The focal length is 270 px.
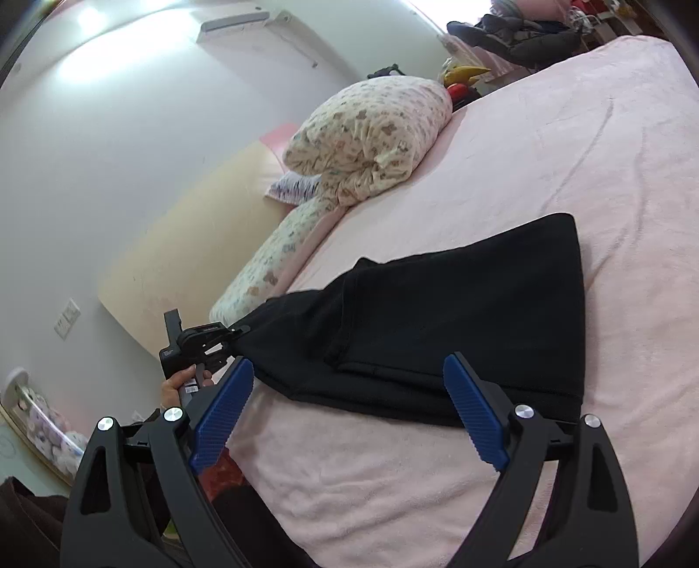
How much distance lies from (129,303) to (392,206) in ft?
3.624

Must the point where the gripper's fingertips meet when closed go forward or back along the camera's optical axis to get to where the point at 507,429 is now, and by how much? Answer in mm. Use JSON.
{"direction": "back", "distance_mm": 64}

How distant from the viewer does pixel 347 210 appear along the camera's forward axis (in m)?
1.011

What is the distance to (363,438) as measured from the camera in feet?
0.764

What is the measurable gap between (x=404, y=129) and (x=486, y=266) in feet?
1.992

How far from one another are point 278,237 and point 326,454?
0.878m

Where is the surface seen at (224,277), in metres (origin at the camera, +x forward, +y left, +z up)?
(1.135, 0.570, 0.030)

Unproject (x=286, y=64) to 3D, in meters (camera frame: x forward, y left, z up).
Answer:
(1.714, 0.552, 1.905)

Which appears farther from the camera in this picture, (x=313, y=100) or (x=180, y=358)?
(x=313, y=100)

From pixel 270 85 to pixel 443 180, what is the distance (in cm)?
180.4

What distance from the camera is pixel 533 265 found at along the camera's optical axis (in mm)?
210

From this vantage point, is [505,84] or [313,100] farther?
[313,100]

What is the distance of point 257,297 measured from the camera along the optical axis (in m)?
0.749

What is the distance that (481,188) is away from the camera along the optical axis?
1.401 ft

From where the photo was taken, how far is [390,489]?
16.9cm

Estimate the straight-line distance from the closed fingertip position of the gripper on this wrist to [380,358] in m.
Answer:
0.176

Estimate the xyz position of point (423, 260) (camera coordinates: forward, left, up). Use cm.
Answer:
(32.8, -9.2, 3.0)

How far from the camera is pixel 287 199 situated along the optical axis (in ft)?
4.275

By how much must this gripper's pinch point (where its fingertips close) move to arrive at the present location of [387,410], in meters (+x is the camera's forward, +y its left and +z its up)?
(0.107, -0.034, -0.084)

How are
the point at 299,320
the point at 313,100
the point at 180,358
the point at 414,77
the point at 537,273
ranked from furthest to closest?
the point at 313,100
the point at 414,77
the point at 299,320
the point at 180,358
the point at 537,273

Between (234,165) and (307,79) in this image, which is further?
(307,79)

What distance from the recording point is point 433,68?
1.718 metres

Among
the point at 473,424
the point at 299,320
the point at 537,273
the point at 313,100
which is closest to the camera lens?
the point at 473,424

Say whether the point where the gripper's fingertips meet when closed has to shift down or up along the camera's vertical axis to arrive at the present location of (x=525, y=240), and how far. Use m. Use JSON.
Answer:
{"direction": "up", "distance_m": 0.079}

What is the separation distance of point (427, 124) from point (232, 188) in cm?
97.3

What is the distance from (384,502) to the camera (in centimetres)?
16.2

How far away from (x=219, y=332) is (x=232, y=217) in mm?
955
